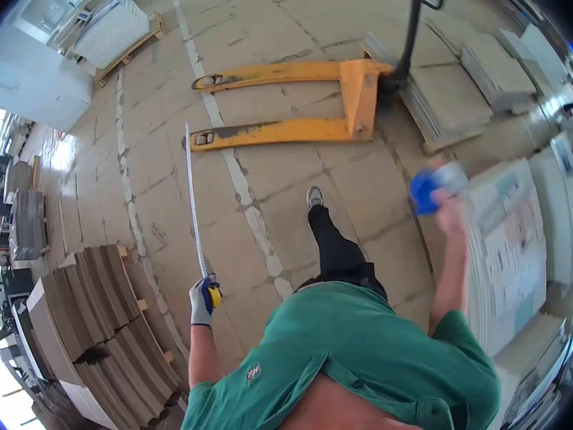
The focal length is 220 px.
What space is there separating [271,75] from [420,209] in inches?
54.88

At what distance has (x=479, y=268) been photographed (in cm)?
78.5

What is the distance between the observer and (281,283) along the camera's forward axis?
129.6 cm

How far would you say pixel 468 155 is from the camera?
995mm

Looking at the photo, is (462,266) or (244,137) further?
(244,137)

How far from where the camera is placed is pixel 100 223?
1455mm

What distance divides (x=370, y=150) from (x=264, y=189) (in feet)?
2.304

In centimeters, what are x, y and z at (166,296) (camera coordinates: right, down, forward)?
(-87.8, 59.4, 138.0)

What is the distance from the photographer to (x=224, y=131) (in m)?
1.335

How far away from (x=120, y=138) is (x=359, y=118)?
6.267 ft

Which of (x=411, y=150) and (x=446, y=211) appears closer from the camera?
(x=446, y=211)

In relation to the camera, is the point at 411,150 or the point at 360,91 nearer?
the point at 360,91

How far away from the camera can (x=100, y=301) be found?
91.7cm

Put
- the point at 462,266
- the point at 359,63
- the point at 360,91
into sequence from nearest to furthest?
the point at 462,266 → the point at 359,63 → the point at 360,91

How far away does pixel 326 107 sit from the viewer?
131.4 centimetres

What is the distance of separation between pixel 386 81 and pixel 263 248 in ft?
4.056

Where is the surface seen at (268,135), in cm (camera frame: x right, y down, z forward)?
(-10.8, -48.8, 130.2)

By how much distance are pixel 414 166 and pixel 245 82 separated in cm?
128.4

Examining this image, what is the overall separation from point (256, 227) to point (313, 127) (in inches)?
27.60

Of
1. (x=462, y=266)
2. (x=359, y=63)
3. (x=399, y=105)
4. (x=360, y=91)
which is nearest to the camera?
(x=462, y=266)

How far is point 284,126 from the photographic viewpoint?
1.301 metres

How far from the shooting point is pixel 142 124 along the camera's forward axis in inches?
56.81

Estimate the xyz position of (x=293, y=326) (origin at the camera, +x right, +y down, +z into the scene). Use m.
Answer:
(0.011, 0.164, 0.297)
